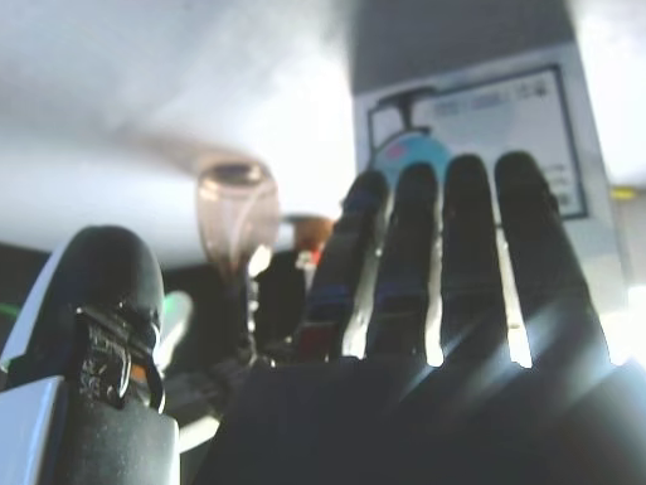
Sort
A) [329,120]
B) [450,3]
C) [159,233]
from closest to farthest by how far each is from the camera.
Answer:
[450,3] < [329,120] < [159,233]

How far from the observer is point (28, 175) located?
1.237ft

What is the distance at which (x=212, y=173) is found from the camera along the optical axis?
1.126 ft

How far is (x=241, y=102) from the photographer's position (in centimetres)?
26.4

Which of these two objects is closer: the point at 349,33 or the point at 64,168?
the point at 349,33

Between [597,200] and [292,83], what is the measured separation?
17.3cm

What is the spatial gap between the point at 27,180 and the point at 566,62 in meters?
0.439

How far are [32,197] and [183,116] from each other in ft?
0.812

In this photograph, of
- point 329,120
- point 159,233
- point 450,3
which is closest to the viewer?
point 450,3

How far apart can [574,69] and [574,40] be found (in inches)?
0.64

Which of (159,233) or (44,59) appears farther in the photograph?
(159,233)

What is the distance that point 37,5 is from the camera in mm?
200

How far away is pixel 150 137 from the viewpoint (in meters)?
0.310

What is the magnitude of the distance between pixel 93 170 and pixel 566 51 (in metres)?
0.363

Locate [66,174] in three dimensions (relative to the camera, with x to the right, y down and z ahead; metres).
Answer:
(-0.227, -0.060, 0.374)

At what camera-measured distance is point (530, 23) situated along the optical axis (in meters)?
0.196

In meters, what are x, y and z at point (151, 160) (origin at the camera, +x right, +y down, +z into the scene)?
(-0.139, -0.067, 0.342)

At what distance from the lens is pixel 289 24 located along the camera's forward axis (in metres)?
0.204

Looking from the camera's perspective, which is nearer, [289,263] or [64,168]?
[64,168]

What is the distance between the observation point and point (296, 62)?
0.229 meters

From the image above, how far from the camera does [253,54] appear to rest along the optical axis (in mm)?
225

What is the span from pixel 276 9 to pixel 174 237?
391 millimetres

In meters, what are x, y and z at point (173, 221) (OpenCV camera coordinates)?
(-0.171, -0.024, 0.478)
